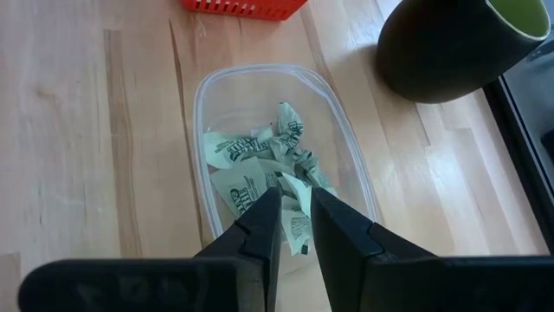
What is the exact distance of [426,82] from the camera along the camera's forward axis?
23.8 cm

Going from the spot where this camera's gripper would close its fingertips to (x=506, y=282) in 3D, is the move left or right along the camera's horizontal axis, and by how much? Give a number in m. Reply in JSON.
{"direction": "right", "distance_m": 0.020}

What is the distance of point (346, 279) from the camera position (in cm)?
7.1

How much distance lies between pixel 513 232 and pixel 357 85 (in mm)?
222

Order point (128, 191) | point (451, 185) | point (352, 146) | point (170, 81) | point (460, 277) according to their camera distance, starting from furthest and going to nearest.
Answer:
point (451, 185) > point (352, 146) > point (170, 81) > point (128, 191) > point (460, 277)

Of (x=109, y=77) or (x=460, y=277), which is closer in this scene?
(x=460, y=277)

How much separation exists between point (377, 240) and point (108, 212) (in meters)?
0.151

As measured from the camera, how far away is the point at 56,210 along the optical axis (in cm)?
15.0

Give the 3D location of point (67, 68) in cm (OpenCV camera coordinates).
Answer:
(-12.8, -5.4, 17.3)

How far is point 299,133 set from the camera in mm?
206

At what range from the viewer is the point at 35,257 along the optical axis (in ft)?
0.463

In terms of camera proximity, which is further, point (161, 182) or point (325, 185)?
point (325, 185)

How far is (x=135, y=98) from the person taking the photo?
0.183 meters

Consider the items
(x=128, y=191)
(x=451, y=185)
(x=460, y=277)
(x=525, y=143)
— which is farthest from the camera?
(x=525, y=143)

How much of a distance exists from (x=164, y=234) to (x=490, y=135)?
0.358 meters

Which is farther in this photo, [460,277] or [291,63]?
[291,63]

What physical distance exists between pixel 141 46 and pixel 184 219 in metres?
0.123

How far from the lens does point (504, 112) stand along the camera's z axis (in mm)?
333

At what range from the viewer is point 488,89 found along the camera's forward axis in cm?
34.2

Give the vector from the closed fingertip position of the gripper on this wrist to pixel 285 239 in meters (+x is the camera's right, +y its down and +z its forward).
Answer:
(-0.004, 0.036, 0.074)

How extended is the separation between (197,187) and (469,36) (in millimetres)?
214

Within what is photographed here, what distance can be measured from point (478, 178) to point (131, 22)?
34.7cm

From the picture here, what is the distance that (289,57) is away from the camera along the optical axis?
243 millimetres

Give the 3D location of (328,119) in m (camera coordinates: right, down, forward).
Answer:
(0.045, -0.030, 0.239)

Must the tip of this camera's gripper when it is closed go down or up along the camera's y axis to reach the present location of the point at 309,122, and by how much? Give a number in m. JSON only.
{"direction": "up", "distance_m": 0.045}

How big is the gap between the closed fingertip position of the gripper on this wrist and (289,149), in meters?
0.096

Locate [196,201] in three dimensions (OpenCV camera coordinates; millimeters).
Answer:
(-50, 29, 179)
